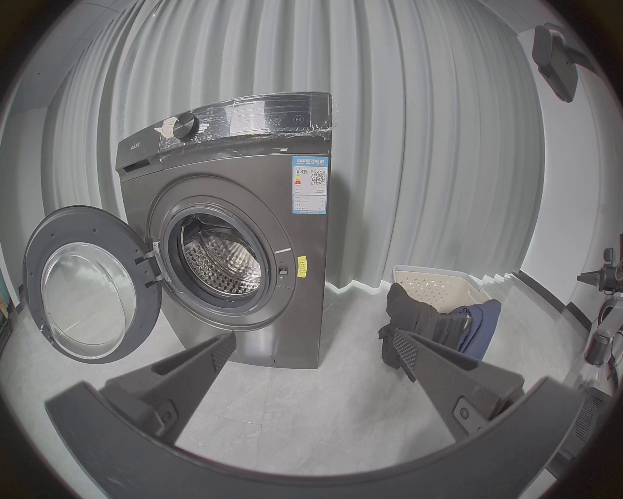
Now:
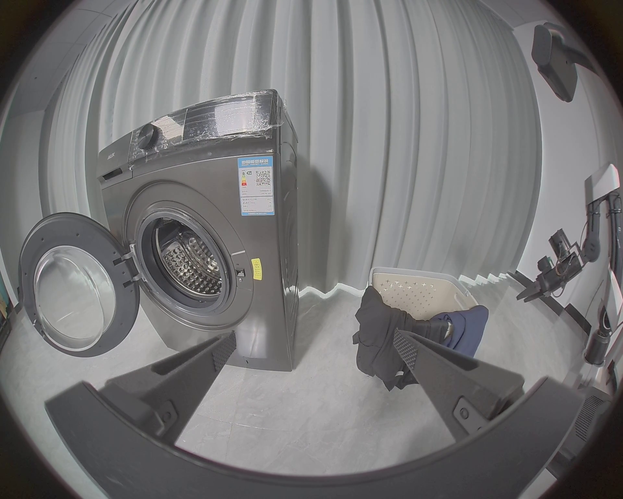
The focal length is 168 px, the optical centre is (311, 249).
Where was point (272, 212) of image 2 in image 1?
[323, 211]
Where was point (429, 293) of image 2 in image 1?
[444, 290]
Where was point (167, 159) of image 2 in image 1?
[209, 151]
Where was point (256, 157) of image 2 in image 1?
[312, 157]
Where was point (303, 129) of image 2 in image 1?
hidden
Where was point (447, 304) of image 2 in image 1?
[462, 300]
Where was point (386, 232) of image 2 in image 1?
[401, 232]
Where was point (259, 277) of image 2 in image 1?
[303, 274]
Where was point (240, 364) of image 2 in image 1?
[265, 364]
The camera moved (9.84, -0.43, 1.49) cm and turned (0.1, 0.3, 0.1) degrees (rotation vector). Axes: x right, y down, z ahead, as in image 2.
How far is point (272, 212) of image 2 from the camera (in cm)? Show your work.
In image 1: (323, 211)
Lens distortion: small
With the camera's turn undone = (323, 211) rotated by (-0.1, -0.3, -0.1) degrees = (322, 211)
Parallax in x = 322 - 272 = 50 px
Pixels from centre = 322 - 311 = 11 px
Depth = (focal length × move right - pixels from centre × move ahead) / parallax = (168 × 9.84 - 11 × 1.49) / 50 = (1653.12 - 16.39) / 50 = 1636.73 / 50 = 32.7 cm
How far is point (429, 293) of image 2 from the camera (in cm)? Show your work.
In image 1: (444, 290)
Lens distortion: too large to triangulate
Depth ≈ 62.8 cm
